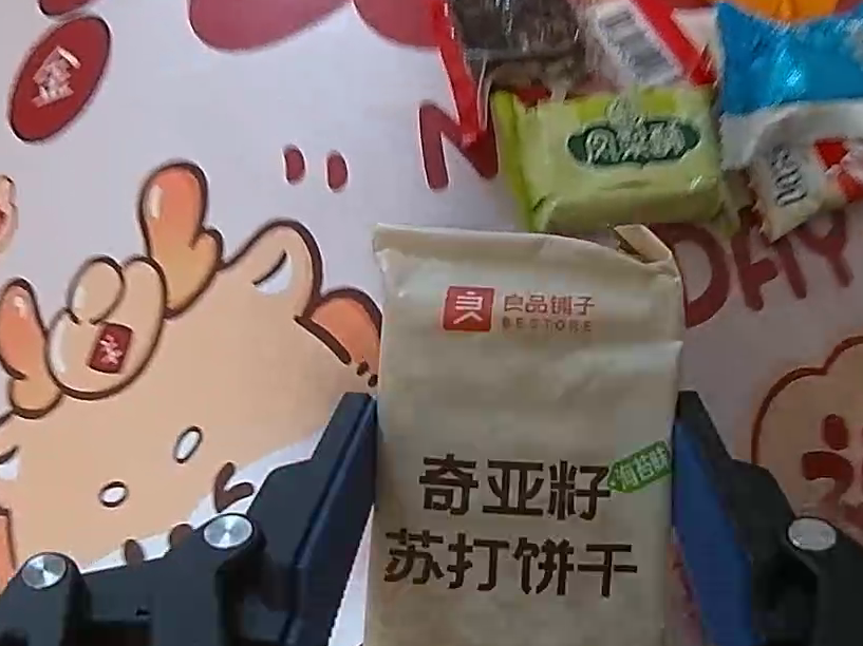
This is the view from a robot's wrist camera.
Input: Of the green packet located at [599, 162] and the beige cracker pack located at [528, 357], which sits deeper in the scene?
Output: green packet
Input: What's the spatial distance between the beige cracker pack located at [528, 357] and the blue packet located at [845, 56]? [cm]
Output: 12.9
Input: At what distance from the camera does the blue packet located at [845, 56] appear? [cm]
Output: 16.4
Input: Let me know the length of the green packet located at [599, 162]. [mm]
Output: 62
